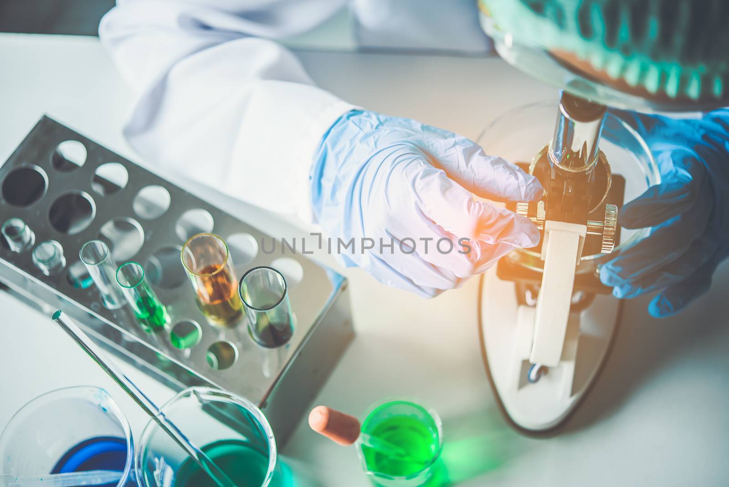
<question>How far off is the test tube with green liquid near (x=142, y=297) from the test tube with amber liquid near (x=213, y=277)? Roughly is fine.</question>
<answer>49 mm</answer>
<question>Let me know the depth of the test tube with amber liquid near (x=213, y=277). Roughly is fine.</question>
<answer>574 mm</answer>
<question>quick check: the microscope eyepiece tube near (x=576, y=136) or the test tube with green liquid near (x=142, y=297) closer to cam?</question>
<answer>the microscope eyepiece tube</answer>
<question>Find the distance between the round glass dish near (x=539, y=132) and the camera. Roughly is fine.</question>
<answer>632 mm</answer>
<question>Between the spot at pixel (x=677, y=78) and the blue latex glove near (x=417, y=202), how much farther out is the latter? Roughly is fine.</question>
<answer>165 mm</answer>
